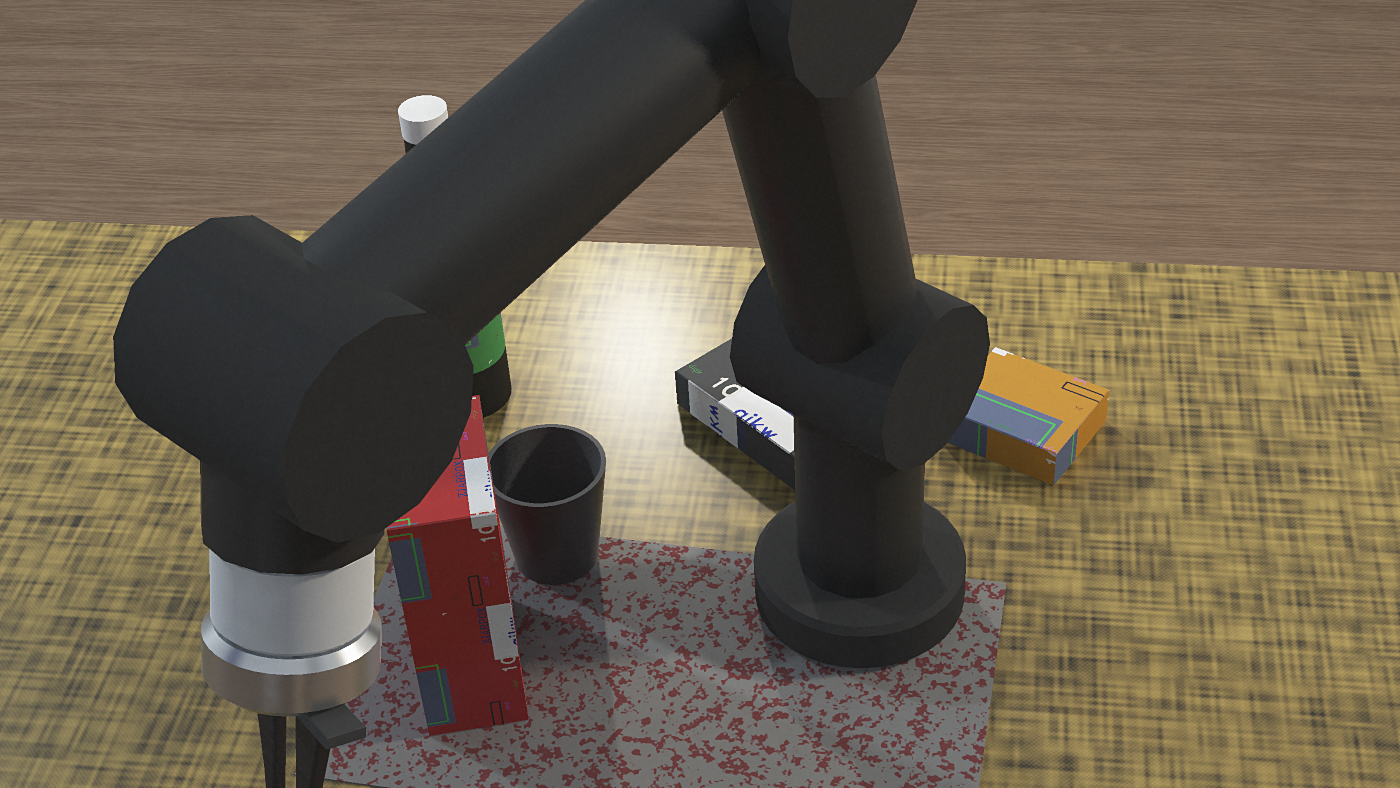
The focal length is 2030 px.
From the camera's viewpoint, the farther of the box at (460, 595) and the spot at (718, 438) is the spot at (718, 438).
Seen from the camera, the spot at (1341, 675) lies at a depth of 117 centimetres.
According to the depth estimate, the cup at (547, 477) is 127 centimetres from the camera.
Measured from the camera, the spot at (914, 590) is 119 centimetres away.
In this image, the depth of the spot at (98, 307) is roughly 150 centimetres.
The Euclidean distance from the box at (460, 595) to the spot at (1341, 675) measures 51 centimetres.
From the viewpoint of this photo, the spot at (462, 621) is 112 centimetres away.
